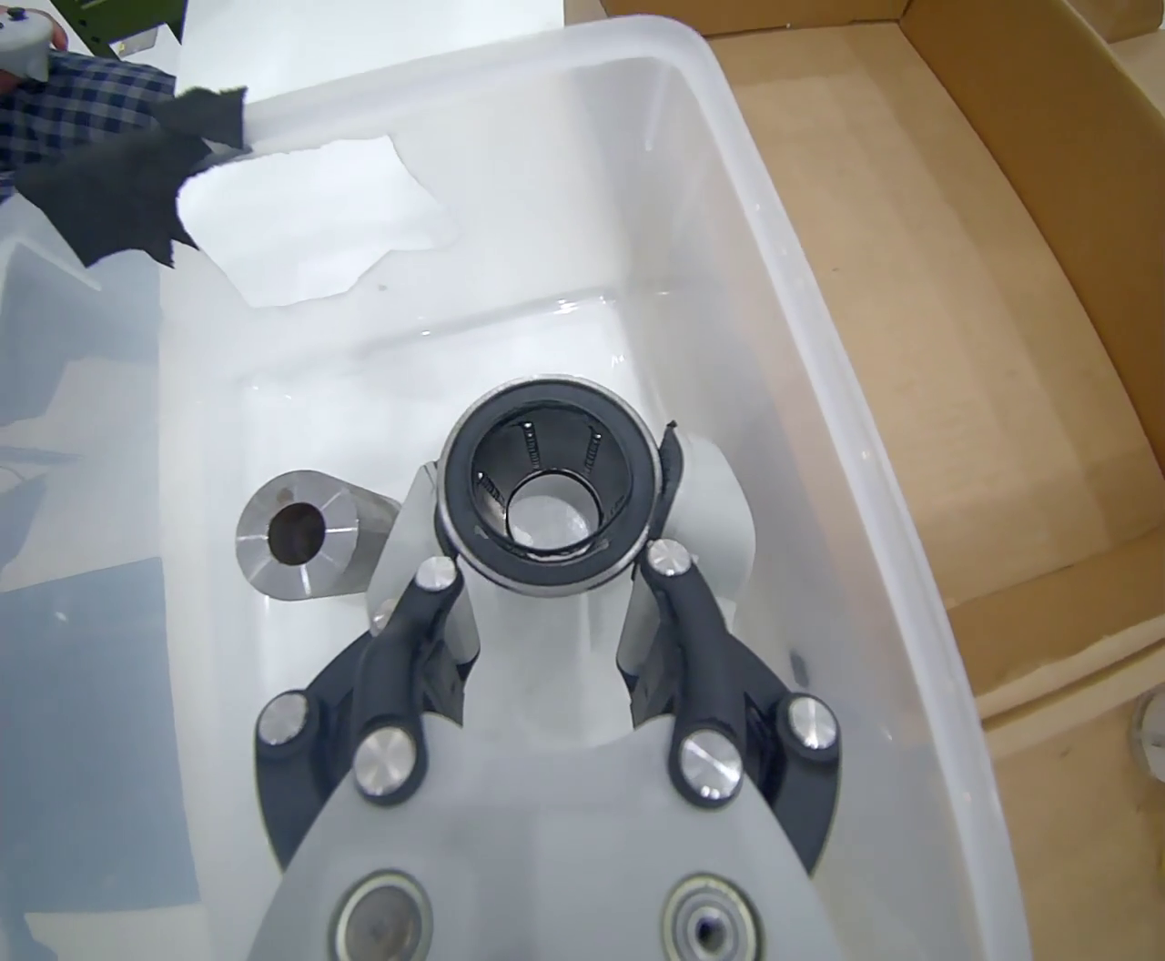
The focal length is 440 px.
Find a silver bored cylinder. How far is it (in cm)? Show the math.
Pixel: (296, 547)
Edges: (286, 600), (333, 477)
Size in the image = sqrt((333 - 286)^2 + (600 - 477)^2) = 132 px
True size: about 3.7 cm
Distance = focal length * true size / size in the image = 440 * 3.7 / 132 = 12.3 cm
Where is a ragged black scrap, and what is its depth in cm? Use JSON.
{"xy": [119, 182], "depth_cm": 10.4}
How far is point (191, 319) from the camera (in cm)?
15.4
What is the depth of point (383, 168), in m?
0.119
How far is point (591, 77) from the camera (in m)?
0.107
